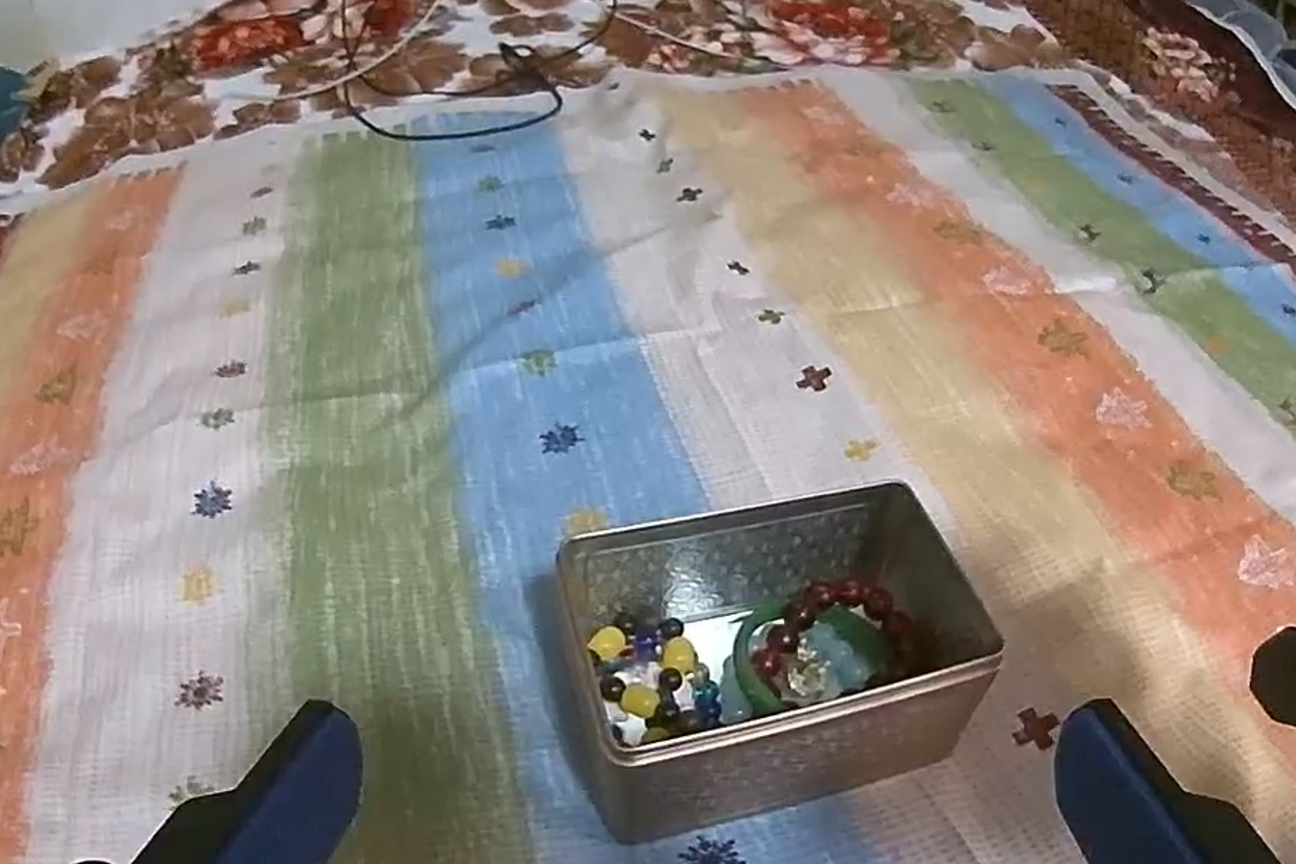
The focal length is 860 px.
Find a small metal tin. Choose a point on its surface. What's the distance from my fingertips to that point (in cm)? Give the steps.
Where the fingertips would meet: at (705, 697), depth: about 13.1 cm
Small metal tin: at (734, 563), depth: about 34.1 cm
Forward = object depth - fingertip depth = 34.1 - 13.1 = 21.0 cm
Right of the fingertips: about 1.1 cm
Down from the fingertips: about 0.1 cm
Total distance = sqrt(forward^2 + right^2 + down^2) = sqrt(21.0^2 + 1.1^2 + 0.1^2) = 21.0 cm
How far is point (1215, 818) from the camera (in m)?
0.078
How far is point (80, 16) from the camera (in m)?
0.741
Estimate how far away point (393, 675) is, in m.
0.326
